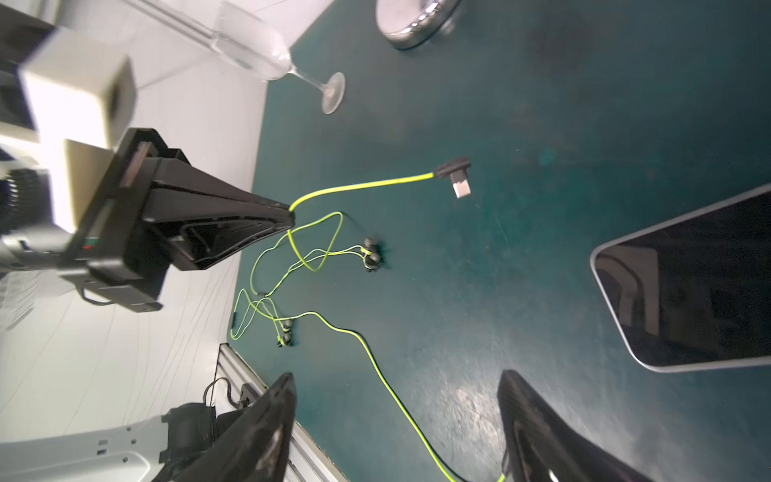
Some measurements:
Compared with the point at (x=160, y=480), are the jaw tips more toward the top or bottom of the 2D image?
The jaw tips are nearer the top of the 2D image than the point at (x=160, y=480).
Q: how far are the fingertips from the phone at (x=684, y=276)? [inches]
7.1 inches away.
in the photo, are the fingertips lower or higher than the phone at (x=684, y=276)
In the photo, the fingertips appear lower than the phone at (x=684, y=276).
